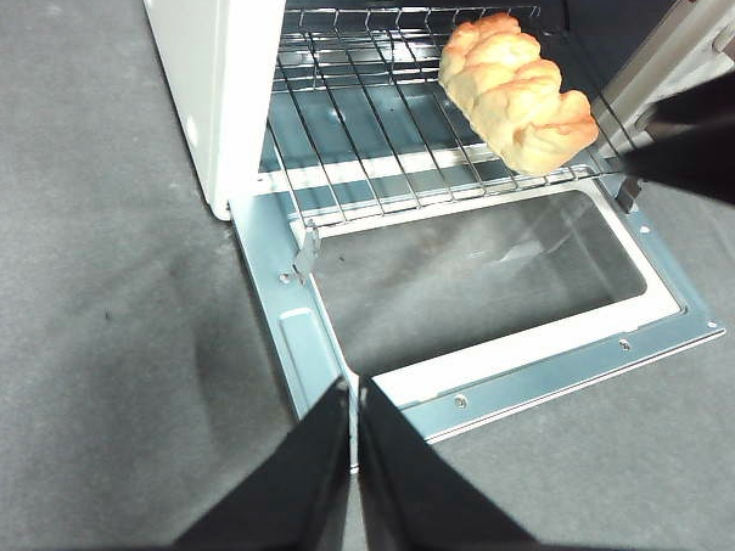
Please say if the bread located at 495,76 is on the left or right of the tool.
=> right
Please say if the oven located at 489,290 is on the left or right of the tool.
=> right
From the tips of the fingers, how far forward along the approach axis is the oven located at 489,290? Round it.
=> 25 centimetres
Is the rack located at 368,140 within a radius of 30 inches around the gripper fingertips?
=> yes
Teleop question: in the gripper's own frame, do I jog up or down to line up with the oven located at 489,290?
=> down
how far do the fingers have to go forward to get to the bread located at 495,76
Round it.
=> 26 centimetres
